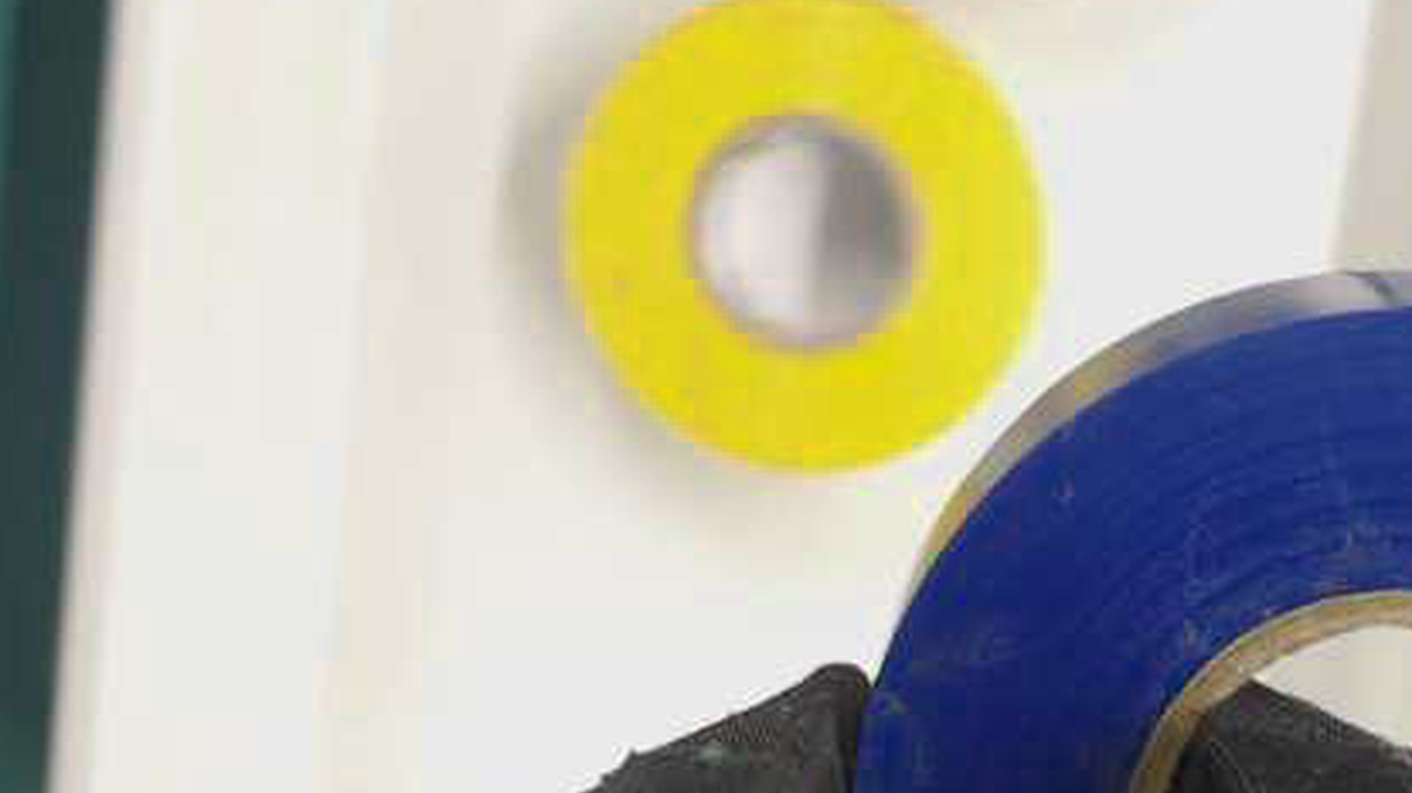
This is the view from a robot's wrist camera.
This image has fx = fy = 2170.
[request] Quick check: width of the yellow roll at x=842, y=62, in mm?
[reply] About 73 millimetres.
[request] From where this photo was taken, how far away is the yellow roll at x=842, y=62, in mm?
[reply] 329 millimetres.
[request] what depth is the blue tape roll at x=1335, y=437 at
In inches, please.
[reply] It's about 5.4 inches away.
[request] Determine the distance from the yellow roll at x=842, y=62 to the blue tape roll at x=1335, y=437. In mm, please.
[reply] 212 millimetres
